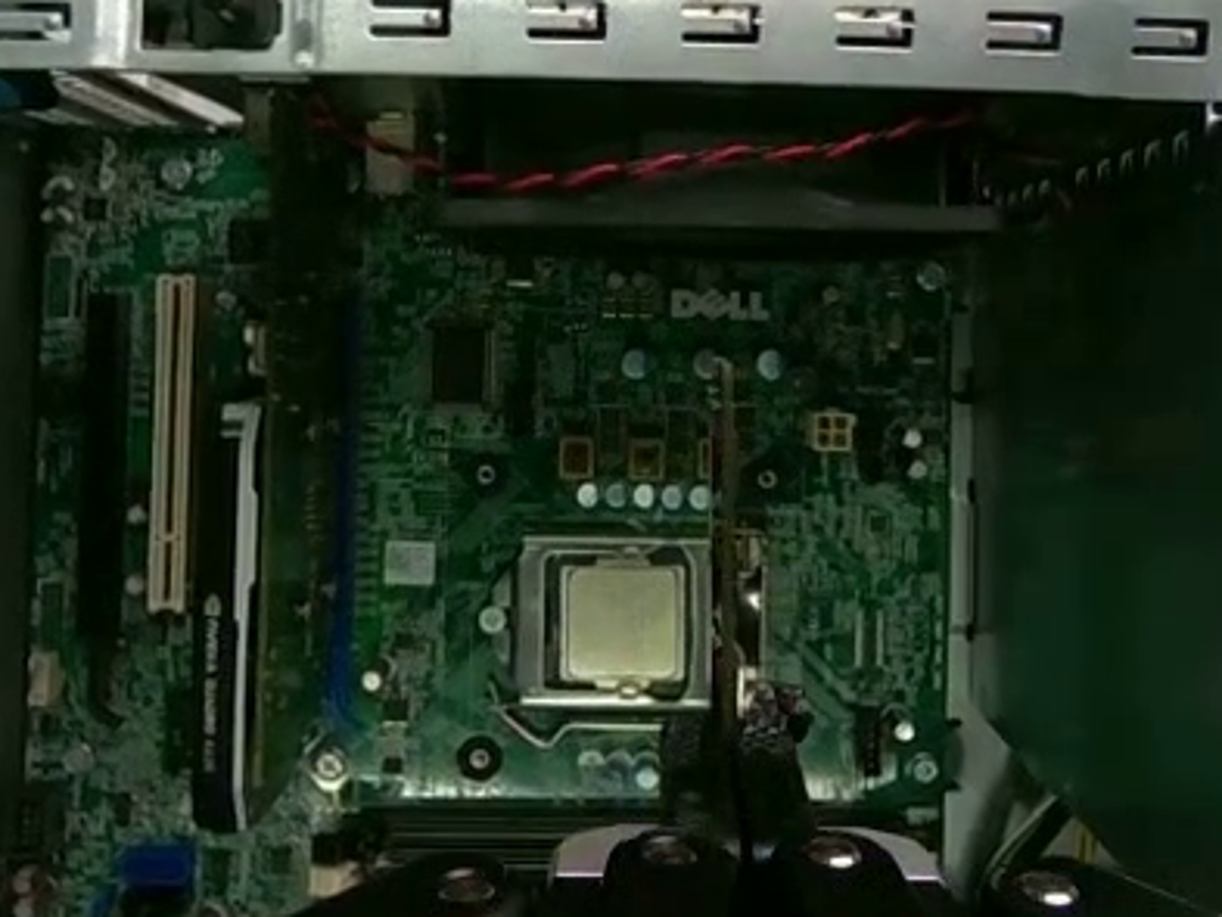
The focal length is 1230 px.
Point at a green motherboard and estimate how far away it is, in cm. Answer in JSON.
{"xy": [387, 483], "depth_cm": 32.8}
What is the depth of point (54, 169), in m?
0.327
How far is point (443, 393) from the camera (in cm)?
32.7
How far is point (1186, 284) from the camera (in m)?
0.215
